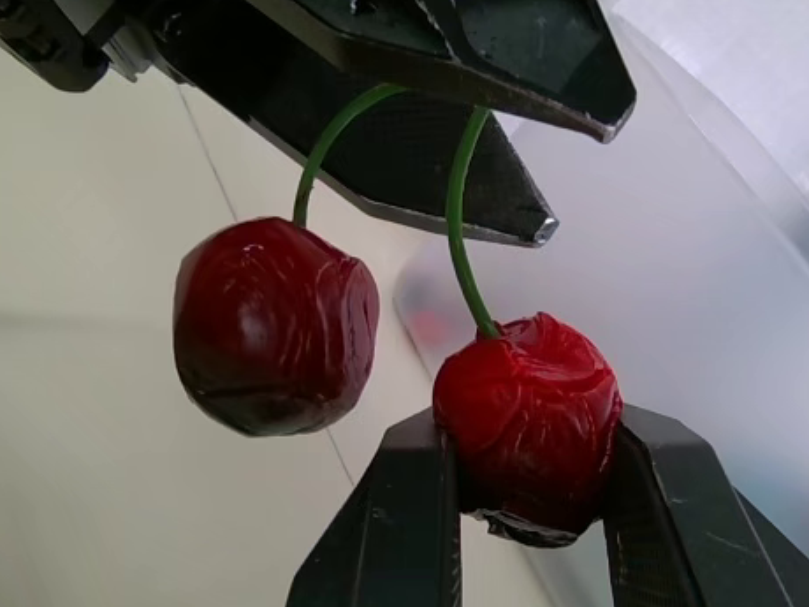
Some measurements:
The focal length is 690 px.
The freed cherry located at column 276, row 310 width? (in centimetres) About 3 cm across.
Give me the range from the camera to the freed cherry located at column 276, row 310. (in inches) Maybe 3 in.
